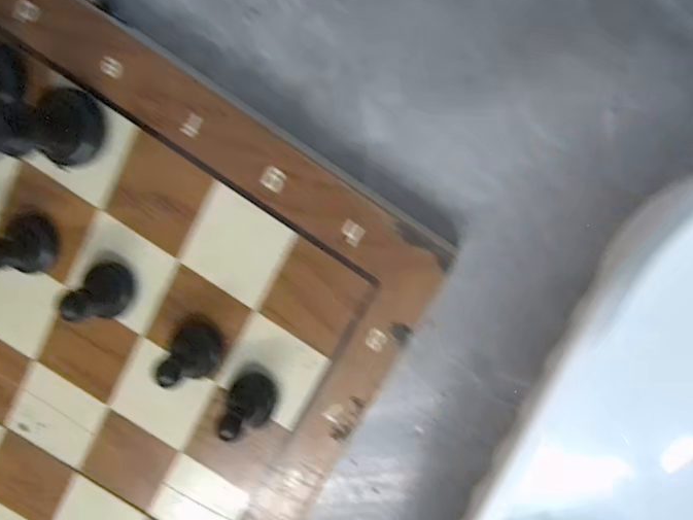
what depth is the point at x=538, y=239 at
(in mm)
Approx. 201 millimeters

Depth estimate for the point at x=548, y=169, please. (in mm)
Approx. 196 millimeters

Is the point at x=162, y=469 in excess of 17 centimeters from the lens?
Yes

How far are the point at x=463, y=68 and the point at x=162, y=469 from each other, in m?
Approx. 0.15 meters

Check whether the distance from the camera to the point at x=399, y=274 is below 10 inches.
Yes

